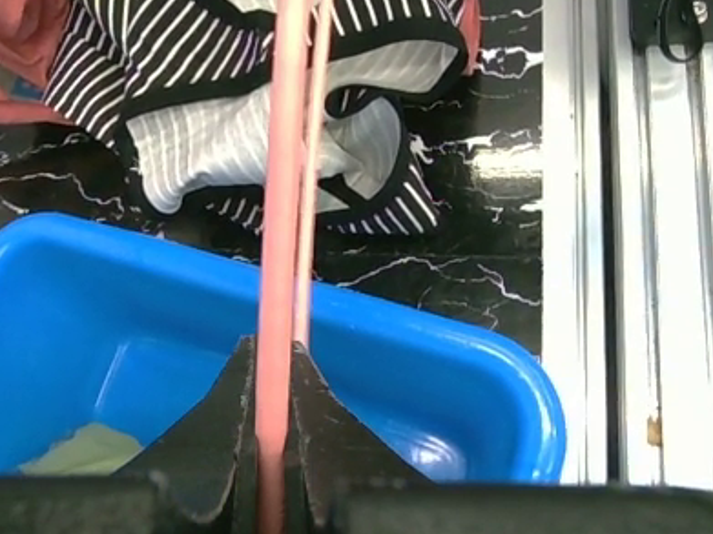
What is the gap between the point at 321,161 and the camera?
1.340 ft

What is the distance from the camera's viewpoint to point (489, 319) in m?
0.433

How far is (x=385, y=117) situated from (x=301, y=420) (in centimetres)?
32.0

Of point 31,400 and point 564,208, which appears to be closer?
point 31,400

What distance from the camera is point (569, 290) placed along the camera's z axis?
1.409ft

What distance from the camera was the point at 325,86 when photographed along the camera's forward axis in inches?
15.52

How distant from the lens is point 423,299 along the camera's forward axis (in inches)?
17.48

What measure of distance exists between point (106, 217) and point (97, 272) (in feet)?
0.458

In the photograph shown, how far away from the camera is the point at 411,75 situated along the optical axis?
1.307 ft

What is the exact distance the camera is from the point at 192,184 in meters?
0.416

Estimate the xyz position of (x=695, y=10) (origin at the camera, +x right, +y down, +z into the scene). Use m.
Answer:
(0.206, -0.157, 0.453)

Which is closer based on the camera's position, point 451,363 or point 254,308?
point 451,363

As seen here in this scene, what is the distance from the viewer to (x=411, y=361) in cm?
32.9

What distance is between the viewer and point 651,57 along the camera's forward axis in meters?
0.465

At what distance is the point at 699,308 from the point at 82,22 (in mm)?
418

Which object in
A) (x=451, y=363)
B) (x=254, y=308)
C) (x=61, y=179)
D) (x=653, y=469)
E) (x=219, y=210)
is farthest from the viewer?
(x=61, y=179)

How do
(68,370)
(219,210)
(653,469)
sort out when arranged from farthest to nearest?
(219,210) → (68,370) → (653,469)

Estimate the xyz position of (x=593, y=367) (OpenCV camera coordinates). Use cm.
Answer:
(13.3, 5.7, 41.6)

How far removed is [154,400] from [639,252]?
0.311 metres

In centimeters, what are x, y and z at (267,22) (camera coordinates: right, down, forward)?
(-5.1, -13.8, 39.9)

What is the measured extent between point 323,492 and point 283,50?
56 millimetres

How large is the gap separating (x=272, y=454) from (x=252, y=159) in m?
0.323
